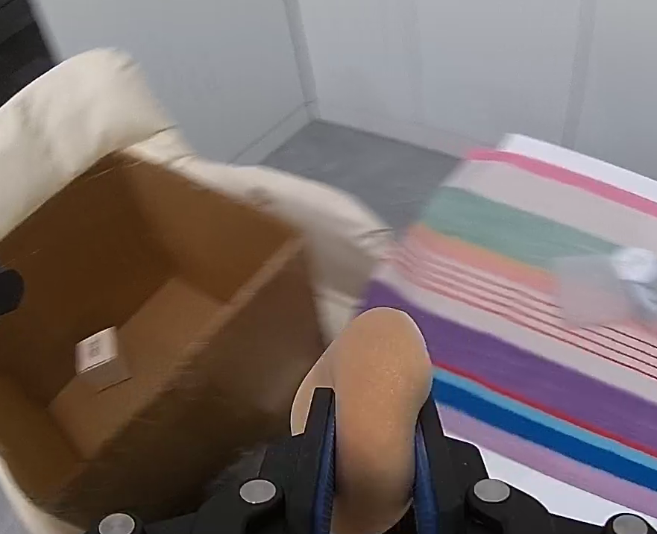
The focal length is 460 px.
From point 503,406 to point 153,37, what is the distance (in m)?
1.13

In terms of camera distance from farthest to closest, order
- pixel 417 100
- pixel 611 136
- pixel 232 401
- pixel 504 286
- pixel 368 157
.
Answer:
pixel 368 157
pixel 417 100
pixel 611 136
pixel 504 286
pixel 232 401

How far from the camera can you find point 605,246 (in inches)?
19.25

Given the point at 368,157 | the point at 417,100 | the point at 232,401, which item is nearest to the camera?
the point at 232,401

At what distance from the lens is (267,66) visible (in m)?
1.36

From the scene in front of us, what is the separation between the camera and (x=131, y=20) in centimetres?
93.8

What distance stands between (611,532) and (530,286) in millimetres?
454

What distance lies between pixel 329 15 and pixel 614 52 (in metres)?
0.84

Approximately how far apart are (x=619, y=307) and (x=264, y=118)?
126.9 centimetres

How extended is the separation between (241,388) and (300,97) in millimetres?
1396

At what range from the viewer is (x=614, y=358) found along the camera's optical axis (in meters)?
0.39

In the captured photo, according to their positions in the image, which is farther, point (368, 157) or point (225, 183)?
point (368, 157)

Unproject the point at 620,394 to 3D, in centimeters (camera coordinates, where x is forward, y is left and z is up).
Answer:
(36.9, -28.3, -12.2)

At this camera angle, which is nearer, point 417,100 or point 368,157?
point 417,100

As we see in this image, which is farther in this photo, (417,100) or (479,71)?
(417,100)

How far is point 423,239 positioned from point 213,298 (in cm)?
27.4

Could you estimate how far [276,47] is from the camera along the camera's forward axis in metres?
1.35

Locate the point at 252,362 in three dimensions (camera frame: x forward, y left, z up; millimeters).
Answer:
(334, 57, -71)

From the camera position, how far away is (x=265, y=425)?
384 mm

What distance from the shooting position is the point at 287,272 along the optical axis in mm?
327

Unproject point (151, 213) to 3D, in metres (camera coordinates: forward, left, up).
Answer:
(0.522, 0.214, 0.065)

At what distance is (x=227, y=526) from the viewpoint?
64 millimetres

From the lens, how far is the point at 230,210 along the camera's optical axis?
0.39 m
